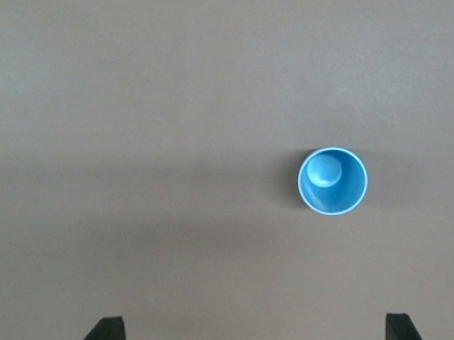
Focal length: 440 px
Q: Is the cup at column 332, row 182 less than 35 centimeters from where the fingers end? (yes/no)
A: no
